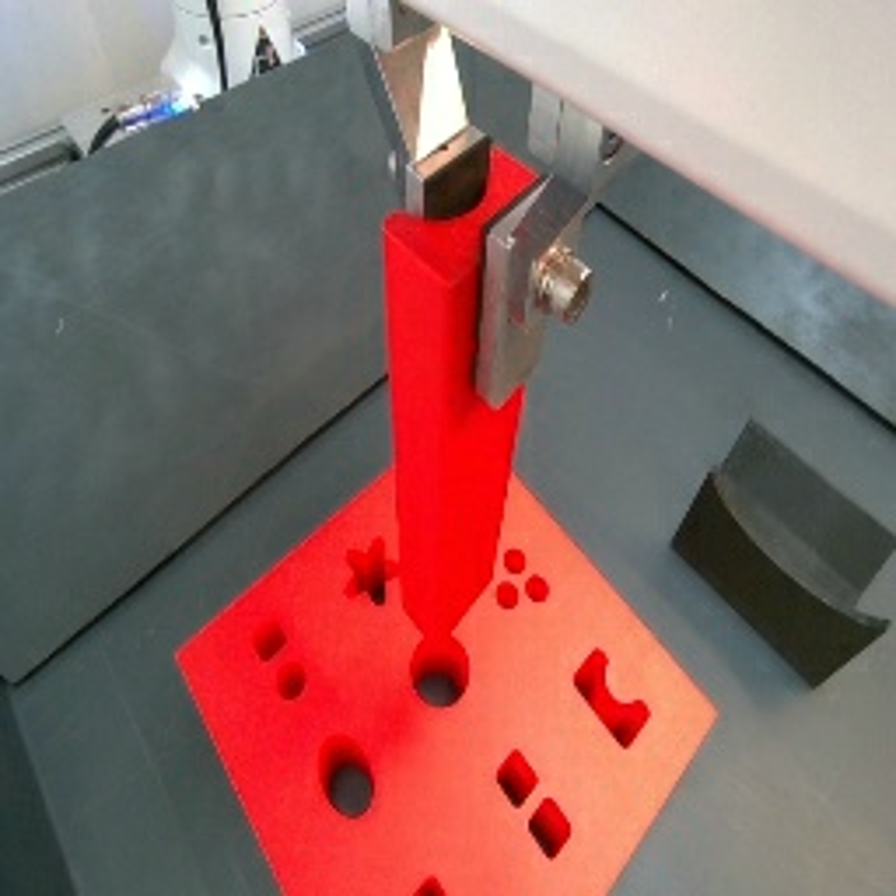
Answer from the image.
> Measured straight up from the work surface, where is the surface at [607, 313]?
around 0.0 inches
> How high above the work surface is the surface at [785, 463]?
around 1.3 inches
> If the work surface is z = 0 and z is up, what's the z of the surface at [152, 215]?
around 5.5 inches
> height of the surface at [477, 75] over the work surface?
around 4.8 inches
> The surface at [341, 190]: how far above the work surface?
around 4.1 inches
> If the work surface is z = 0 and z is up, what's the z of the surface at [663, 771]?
around 1.9 inches
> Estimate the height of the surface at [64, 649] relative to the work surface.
around 0.0 inches
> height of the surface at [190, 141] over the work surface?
around 6.2 inches
